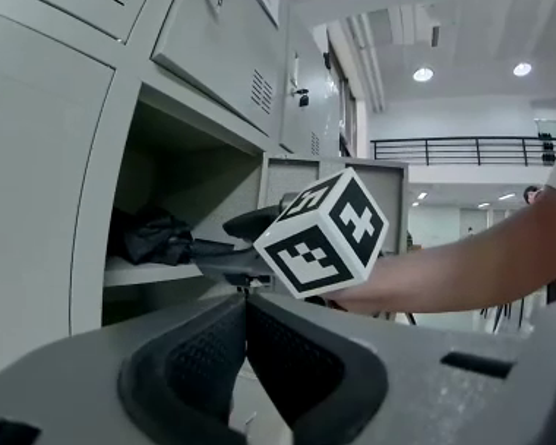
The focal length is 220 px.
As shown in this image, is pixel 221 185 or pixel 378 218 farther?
pixel 221 185

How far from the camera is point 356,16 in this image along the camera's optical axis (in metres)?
3.045

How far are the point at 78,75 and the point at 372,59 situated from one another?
5.800m

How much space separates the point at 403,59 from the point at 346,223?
6.170 meters

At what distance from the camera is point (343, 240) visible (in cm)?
14.9

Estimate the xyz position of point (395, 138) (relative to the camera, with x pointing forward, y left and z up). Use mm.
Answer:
(5713, -3379, 2250)

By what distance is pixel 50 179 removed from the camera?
0.114 meters

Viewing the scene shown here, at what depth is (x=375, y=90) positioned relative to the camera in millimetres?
5161

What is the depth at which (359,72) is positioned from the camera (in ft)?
14.433

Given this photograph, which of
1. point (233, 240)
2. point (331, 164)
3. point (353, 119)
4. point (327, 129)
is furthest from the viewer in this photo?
point (353, 119)

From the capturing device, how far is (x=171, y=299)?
0.512m

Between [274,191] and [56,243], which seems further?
[274,191]

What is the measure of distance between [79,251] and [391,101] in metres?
7.396

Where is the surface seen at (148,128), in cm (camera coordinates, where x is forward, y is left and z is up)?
(35.9, 25.1, 18.3)

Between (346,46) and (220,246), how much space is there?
5.034 meters

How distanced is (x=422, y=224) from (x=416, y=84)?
3.833m

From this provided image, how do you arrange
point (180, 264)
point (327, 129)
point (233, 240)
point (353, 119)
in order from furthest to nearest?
point (353, 119), point (327, 129), point (233, 240), point (180, 264)

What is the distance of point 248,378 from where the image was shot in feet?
1.246

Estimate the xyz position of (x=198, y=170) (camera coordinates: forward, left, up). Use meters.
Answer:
(0.493, 0.190, 0.123)

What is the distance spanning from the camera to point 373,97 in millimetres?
5449

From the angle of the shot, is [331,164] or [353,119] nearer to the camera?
[331,164]

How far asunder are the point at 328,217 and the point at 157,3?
11.54 inches

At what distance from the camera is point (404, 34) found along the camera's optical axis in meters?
3.435
